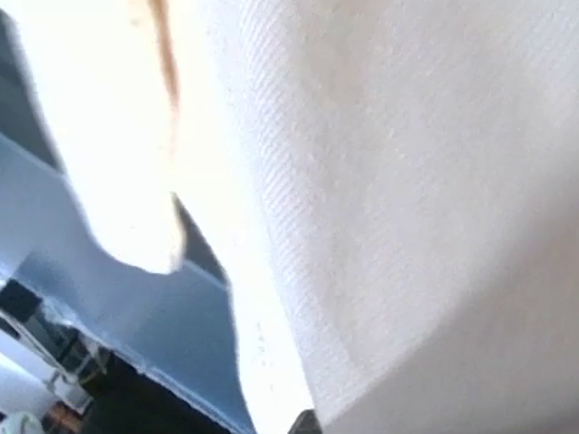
real distance the surface at (303,20) to the surface at (543,99) ... 3 cm
the surface at (303,20) depth from viewpoint ... 11 cm
the surface at (48,194) distance from viewpoint ... 37 cm
the surface at (395,273) camera depth ... 11 cm
lens-to-surface at (311,207) distance ... 11 cm
the surface at (543,99) camera range ... 10 cm
the surface at (367,46) camera distance ... 11 cm
